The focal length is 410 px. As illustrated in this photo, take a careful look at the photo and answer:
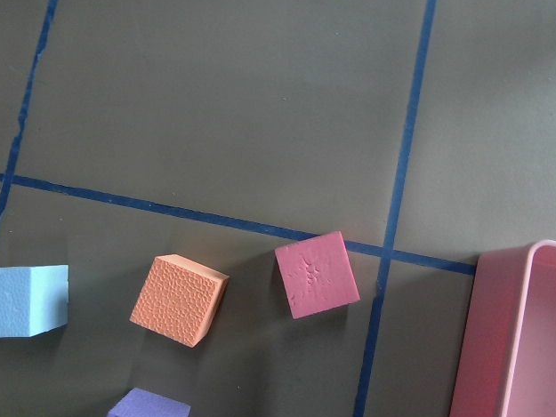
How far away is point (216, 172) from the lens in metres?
0.423

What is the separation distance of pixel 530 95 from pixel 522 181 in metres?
0.089

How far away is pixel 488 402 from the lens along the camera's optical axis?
0.319 metres

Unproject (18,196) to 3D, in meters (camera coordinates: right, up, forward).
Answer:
(-0.272, 0.013, 0.430)

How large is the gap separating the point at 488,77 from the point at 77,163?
1.420 ft

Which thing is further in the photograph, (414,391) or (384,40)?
(384,40)

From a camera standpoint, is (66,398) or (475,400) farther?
(66,398)

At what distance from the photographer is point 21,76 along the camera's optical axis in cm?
43.9

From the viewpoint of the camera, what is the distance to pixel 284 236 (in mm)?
414

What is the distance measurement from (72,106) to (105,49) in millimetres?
70

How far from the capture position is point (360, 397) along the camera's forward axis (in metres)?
0.399

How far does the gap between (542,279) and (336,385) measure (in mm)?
225

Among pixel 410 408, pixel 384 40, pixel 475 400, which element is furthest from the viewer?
pixel 384 40

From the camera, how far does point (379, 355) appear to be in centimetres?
40.2

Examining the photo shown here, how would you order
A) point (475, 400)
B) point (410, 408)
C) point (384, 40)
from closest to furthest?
point (475, 400)
point (410, 408)
point (384, 40)

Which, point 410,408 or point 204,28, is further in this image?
point 204,28

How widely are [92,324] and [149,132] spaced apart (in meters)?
0.204

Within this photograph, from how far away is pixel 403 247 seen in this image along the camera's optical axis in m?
0.409

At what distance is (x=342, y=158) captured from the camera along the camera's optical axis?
418mm

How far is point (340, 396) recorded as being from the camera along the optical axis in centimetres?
40.0

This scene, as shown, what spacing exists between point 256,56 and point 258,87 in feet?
0.110

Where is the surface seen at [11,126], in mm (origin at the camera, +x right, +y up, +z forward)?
(-283, 87, 435)

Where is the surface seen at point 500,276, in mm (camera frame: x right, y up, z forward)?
(187, -57, 345)
